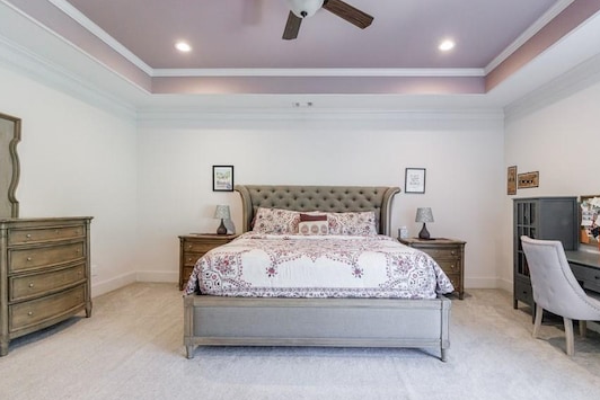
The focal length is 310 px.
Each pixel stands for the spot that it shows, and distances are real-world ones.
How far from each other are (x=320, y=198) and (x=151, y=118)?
291 centimetres

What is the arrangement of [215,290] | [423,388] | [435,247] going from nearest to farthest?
[423,388], [215,290], [435,247]

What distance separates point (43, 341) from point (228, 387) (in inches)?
75.8

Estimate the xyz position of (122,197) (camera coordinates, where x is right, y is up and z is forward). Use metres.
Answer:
(-2.60, 0.03, 4.75)

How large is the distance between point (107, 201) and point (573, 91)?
5.86 m

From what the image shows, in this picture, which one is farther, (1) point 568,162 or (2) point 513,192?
(2) point 513,192

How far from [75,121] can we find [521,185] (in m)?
5.79

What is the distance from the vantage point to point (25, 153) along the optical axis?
3373mm

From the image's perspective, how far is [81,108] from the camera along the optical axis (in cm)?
405

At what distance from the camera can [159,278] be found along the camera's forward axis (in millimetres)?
4970

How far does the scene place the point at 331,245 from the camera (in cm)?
310

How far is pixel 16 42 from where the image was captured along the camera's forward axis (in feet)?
10.2

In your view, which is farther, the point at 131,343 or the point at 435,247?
the point at 435,247

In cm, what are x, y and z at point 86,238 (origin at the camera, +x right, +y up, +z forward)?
(-223, -41, 340)

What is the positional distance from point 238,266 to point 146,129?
353cm

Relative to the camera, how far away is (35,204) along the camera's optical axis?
3.47m

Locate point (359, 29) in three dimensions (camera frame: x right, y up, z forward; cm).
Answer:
(60, 169, 311)

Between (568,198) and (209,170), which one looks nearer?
(568,198)

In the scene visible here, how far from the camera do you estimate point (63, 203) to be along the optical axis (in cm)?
380

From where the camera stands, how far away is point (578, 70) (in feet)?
10.4

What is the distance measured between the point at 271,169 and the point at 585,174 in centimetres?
384

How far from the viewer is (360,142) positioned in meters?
4.78

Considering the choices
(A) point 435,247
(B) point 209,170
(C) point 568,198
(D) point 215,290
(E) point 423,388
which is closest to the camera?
(E) point 423,388
